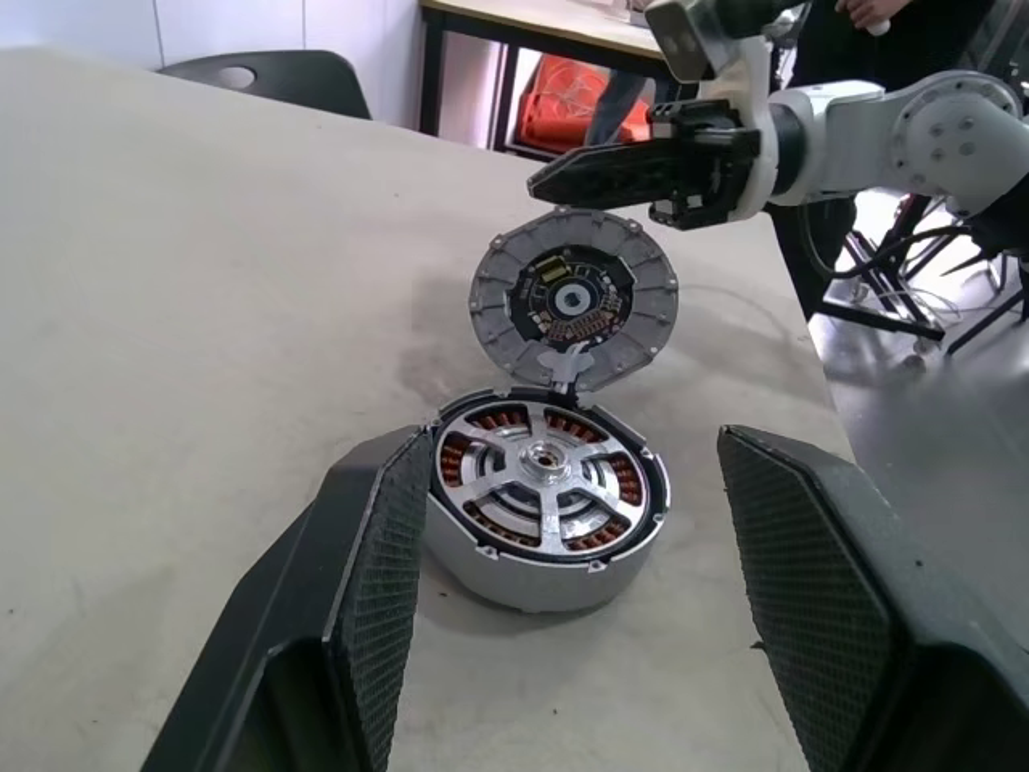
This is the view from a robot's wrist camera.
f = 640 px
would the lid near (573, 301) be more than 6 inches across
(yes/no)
No.

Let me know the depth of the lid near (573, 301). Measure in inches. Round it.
10 inches.

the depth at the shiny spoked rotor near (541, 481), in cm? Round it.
21 centimeters.

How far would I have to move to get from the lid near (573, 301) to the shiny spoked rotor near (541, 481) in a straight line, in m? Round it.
0.09 meters.

